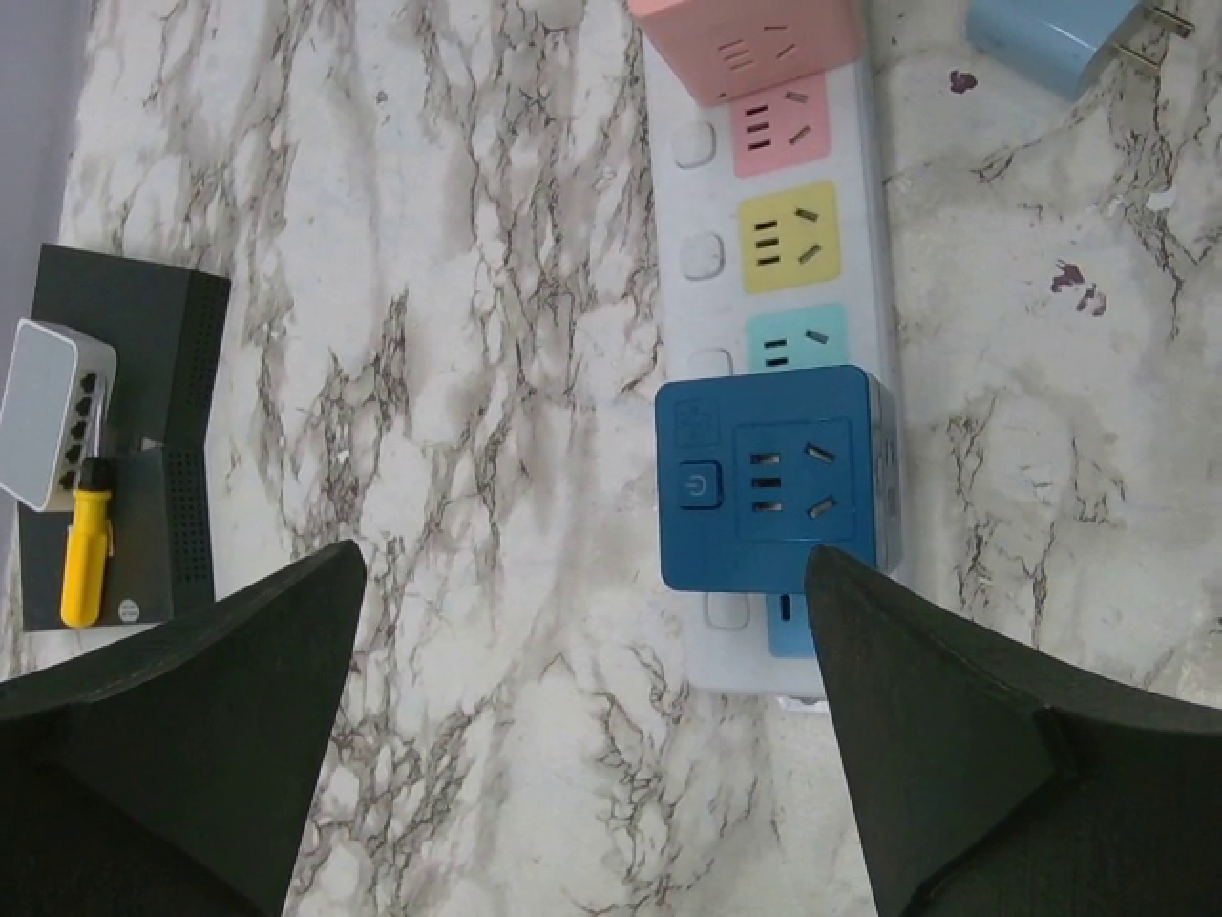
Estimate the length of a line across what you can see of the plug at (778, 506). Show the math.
Real size ≈ 5.8 cm
Opposite edges: (773, 374), (782, 593)
Size in pixels = √((782 - 773)² + (593 - 374)²) = 219 px
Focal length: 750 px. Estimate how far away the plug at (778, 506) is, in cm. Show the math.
Distance = focal length · real size / size in pixels = 750 · 5.8 / 219 = 19.9 cm
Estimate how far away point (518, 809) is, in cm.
33.8
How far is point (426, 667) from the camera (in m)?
0.36
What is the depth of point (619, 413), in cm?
31.8
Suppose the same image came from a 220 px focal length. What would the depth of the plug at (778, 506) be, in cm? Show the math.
Distance = focal length · real size / size in pixels = 220 · 5.8 / 219 = 5.8 cm
